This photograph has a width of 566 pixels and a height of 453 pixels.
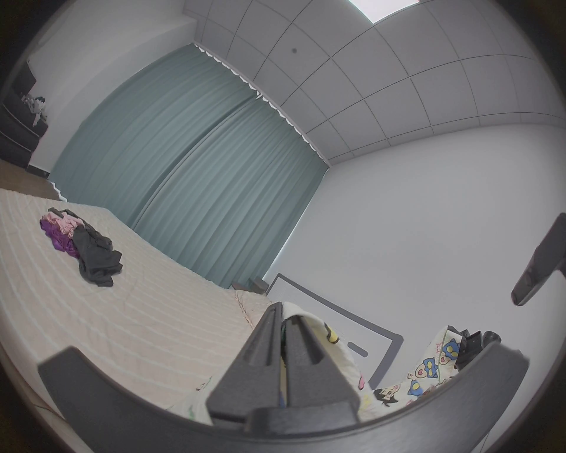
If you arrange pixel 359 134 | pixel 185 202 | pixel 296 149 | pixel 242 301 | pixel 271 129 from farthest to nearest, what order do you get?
pixel 296 149 > pixel 271 129 > pixel 359 134 > pixel 185 202 > pixel 242 301

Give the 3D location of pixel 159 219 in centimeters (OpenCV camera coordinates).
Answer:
(-135.7, -7.3, 141.4)

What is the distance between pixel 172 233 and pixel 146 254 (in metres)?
0.61

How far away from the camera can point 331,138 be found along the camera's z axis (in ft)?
6.97

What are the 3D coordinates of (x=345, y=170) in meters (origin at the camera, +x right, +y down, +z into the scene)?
(0.976, -0.852, 2.178)

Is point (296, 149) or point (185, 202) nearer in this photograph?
point (185, 202)

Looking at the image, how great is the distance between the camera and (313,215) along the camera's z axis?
6.908 ft

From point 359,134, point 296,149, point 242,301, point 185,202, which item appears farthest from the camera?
point 296,149

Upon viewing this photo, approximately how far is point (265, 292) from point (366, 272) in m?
1.23

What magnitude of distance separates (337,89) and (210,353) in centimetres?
254.7

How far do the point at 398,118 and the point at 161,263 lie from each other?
281.1 centimetres

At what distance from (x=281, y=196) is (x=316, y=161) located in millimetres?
989

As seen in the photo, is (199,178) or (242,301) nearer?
(242,301)

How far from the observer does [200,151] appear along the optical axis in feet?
5.24

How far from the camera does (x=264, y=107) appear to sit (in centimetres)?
197.7

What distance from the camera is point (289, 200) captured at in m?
2.25

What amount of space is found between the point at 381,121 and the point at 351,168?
2.625ft

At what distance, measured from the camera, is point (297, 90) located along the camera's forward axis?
164.7 centimetres

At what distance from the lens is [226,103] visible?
1.68 metres

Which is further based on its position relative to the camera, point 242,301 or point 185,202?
point 185,202

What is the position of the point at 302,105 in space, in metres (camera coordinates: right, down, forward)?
(0.300, -1.736, 1.835)

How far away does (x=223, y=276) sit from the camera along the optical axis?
180.2 centimetres

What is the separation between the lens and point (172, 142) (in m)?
1.42
